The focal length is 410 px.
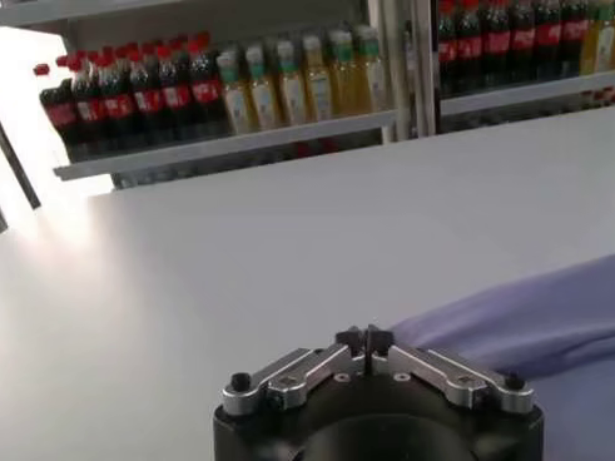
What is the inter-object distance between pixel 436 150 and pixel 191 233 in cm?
31.9

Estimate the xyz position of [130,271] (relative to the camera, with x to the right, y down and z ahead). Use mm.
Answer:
(-159, 37, 384)

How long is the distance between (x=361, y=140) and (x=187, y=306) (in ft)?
3.545

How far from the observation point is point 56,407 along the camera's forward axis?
25.4cm

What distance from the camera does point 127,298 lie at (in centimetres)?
34.5

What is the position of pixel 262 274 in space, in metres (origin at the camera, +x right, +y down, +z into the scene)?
(-0.036, 0.036, 0.342)

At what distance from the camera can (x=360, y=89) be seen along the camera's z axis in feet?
3.504

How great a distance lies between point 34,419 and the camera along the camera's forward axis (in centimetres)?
25.0

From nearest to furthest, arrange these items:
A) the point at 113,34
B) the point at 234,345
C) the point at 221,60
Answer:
the point at 234,345 → the point at 221,60 → the point at 113,34

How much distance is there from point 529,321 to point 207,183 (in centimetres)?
43.3

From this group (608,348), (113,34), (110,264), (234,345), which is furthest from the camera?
(113,34)

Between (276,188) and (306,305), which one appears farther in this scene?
(276,188)

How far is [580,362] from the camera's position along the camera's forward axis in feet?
0.702

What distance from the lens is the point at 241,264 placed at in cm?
36.2

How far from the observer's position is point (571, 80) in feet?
3.415

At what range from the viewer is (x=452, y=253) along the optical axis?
0.318 metres

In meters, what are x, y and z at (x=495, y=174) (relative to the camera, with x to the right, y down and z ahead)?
(0.205, -0.061, 0.434)

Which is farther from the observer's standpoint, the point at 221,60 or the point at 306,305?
the point at 221,60

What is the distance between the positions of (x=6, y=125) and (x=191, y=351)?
5.948ft

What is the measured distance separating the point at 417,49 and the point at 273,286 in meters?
0.796

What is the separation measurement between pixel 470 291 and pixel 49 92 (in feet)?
3.687

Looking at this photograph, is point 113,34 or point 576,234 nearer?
point 576,234

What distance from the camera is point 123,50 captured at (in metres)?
1.144
